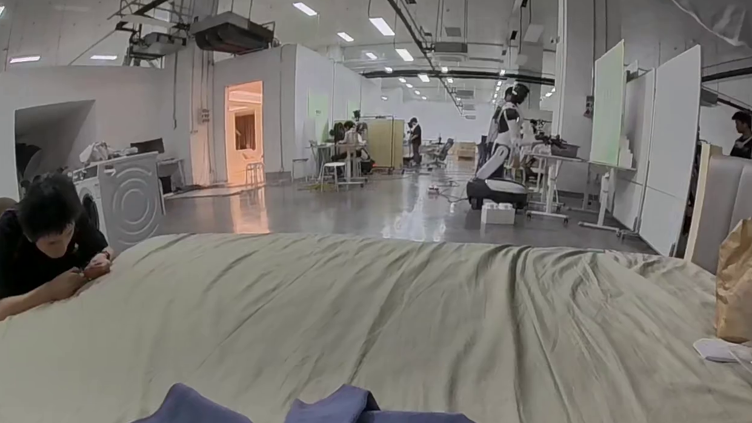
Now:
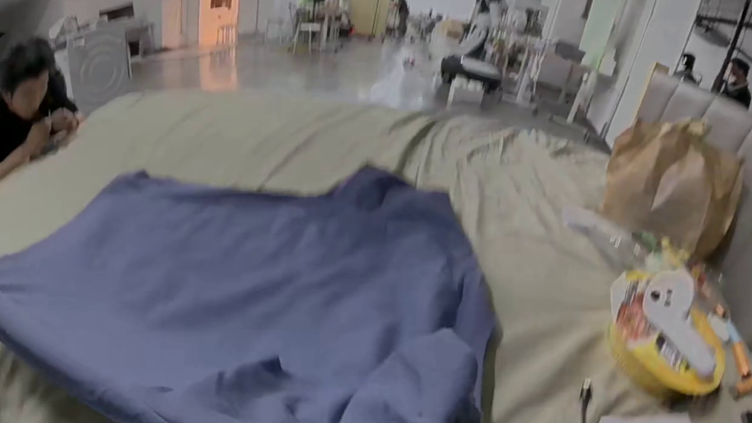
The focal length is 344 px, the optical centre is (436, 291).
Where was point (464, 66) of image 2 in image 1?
[490, 188]
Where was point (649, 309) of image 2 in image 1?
out of view
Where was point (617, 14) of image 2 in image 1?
[622, 104]
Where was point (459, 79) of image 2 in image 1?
[488, 201]
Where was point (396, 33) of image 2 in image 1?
[413, 163]
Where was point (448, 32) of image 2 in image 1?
[459, 156]
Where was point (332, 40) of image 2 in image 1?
[356, 176]
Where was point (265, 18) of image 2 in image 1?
[289, 157]
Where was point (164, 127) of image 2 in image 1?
[204, 278]
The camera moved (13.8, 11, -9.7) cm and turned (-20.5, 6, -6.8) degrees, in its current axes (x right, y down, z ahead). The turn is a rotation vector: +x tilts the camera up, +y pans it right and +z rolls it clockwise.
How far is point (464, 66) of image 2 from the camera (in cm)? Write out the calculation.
Same point in image 1: (490, 188)
Lens distortion: too large to triangulate
Depth ≈ 322.7 cm
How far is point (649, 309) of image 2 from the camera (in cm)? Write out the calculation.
Same point in image 1: out of view, so can't triangulate
Depth ≈ 36.7 cm
